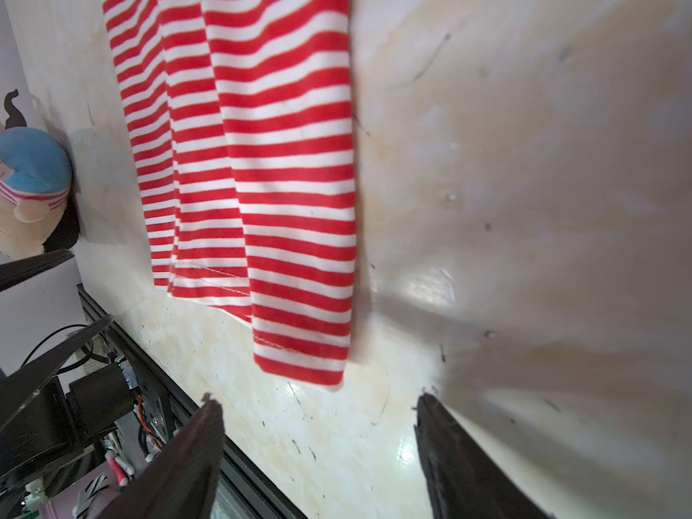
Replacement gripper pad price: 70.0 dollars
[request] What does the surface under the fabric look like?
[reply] It is glossy and cream-colored with a marbled look and small dark marks.
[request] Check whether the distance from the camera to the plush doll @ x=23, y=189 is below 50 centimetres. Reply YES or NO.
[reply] YES
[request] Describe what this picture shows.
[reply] A gripper's two dark fingers reach toward a folded red and white striped cloth on a glossy, cream marbled surface, with a toy-like figure in blue headwear and some wiring off to the left.
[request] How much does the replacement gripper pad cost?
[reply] 70.0 dollars
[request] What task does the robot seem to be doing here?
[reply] Handling or folding fabric
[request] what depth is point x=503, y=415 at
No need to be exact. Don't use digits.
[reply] ten centimetres
